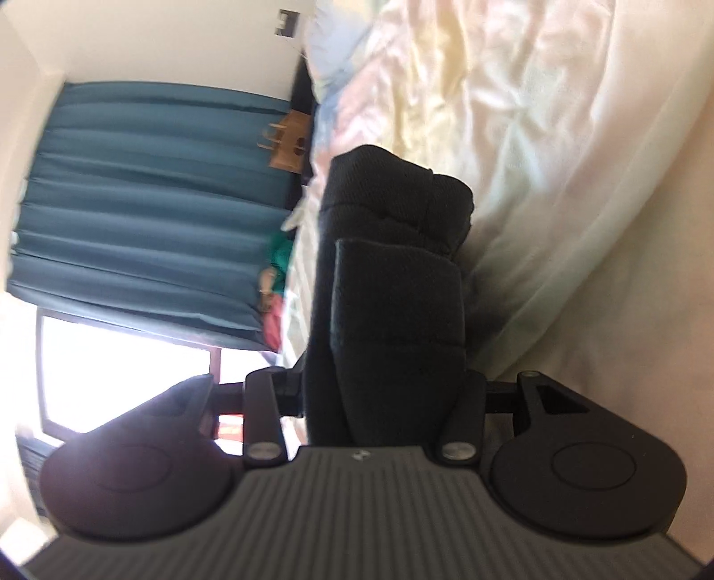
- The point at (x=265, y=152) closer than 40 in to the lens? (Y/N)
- N
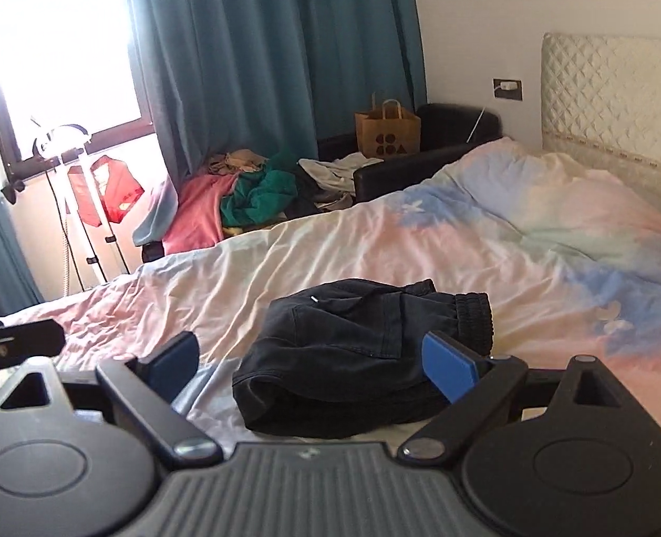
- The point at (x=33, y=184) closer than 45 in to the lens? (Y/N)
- N
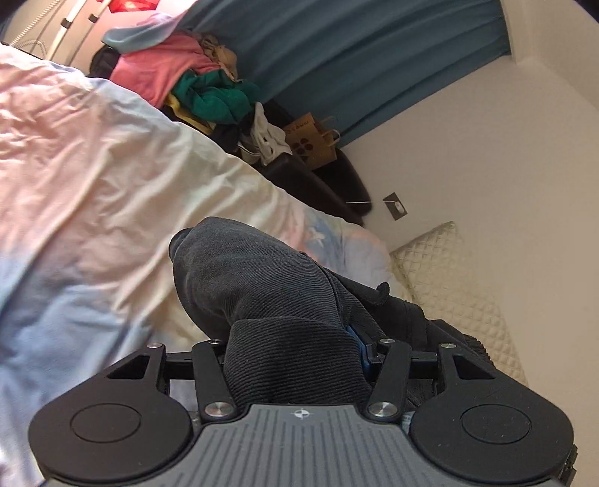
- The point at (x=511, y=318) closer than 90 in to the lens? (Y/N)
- Y
